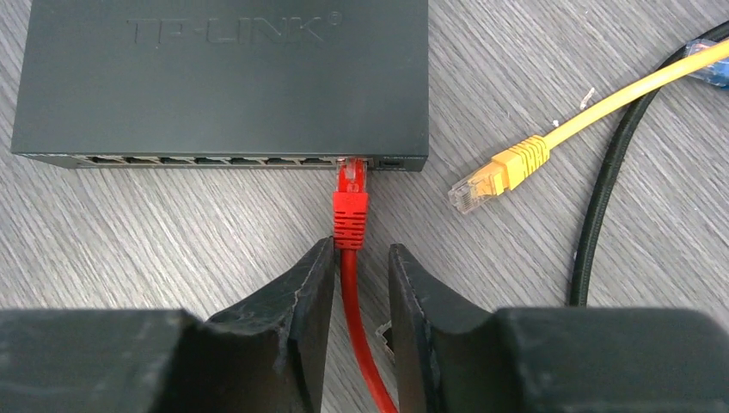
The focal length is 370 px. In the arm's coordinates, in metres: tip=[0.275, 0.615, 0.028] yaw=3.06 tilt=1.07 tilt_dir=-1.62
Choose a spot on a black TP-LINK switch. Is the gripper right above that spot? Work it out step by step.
Black TP-LINK switch: pixel (205, 83)
Going straight down, the gripper lands at: (358, 249)
Gap right in the picture: about -0.056 m
Gap up in the picture: about 0.061 m
Picture right, in the arm's axes = (cos(yaw), sin(yaw)) = (cos(3.06), sin(3.06)) = (-0.997, 0.082)
Picture up, in the arm's axes = (-sin(yaw), cos(yaw)) = (-0.082, -0.997)
Move = gap right * picture right + gap up * picture up = -0.056 * (-0.997, 0.082) + 0.061 * (-0.082, -0.997) = (0.051, -0.065) m
New position = tip + move = (0.275, 0.615) + (0.051, -0.065) = (0.326, 0.550) m
Length of the move = sqrt(0.051^2 + (-0.065)^2) = 0.083 m
Lined up (within 0.02 m)? 0.083 >= 0.02, so no
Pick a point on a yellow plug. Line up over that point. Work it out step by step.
Yellow plug: pixel (515, 163)
Going straight down, the gripper lands at: (358, 249)
Gap right in the picture: about 0.062 m
Gap up in the picture: about 0.032 m
Picture right, in the arm's axes = (cos(yaw), sin(yaw)) = (cos(3.06), sin(3.06)) = (-0.997, 0.082)
Picture up, in the arm's axes = (-sin(yaw), cos(yaw)) = (-0.082, -0.997)
Move = gap right * picture right + gap up * picture up = 0.062 * (-0.997, 0.082) + 0.032 * (-0.082, -0.997) = (-0.064, -0.027) m
New position = tip + move = (0.275, 0.615) + (-0.064, -0.027) = (0.211, 0.588) m
Length of the move = sqrt((-0.064)^2 + (-0.027)^2) = 0.069 m
Already lined up (within 0.02 m)? 0.069 >= 0.02, so no
